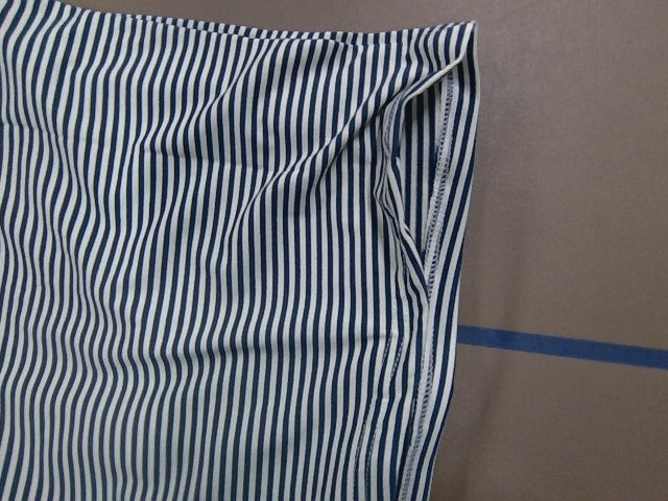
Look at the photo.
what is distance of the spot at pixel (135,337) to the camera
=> approximately 257 mm
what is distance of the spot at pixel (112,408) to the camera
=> approximately 259 mm
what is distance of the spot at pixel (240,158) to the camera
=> approximately 262 mm
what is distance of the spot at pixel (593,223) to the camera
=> approximately 249 mm
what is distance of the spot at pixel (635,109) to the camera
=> approximately 250 mm
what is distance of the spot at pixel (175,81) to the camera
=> approximately 265 mm
